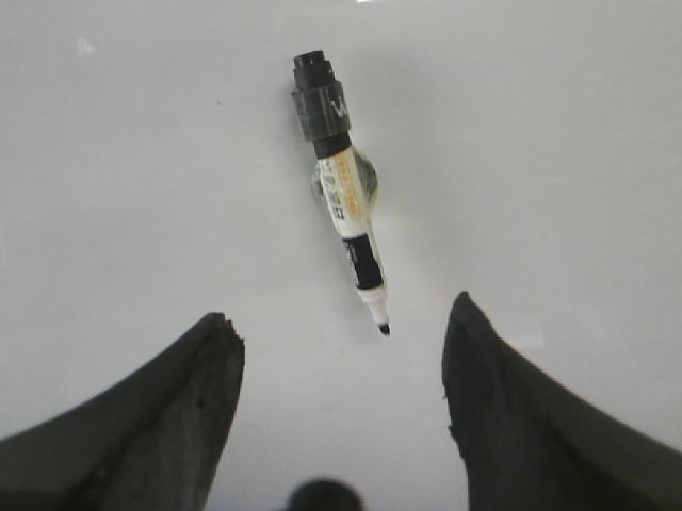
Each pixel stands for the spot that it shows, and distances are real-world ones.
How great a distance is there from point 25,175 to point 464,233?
0.697ft

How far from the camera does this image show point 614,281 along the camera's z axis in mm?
276

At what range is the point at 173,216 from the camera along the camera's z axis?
0.257 meters

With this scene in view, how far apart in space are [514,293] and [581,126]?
90mm

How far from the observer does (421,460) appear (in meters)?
0.319

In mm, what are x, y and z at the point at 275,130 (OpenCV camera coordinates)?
(-31, -47, 242)

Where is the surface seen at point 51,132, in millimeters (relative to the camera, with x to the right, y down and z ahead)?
(-132, -45, 240)

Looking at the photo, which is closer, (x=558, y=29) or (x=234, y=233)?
(x=558, y=29)

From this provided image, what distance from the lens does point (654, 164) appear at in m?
0.252

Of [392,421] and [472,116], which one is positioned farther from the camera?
[392,421]

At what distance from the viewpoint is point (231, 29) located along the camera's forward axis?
225 mm

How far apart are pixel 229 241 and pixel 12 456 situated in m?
0.198

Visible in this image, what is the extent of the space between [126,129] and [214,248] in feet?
0.227

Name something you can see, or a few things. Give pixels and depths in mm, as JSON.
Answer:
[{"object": "board", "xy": [555, 160], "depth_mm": 251}, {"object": "black-and-white marker", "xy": [342, 202], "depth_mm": 231}]

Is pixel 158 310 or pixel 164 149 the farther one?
pixel 158 310

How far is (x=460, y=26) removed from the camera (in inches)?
8.90

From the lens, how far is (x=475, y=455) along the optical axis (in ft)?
0.329

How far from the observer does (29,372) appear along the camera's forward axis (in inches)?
11.40
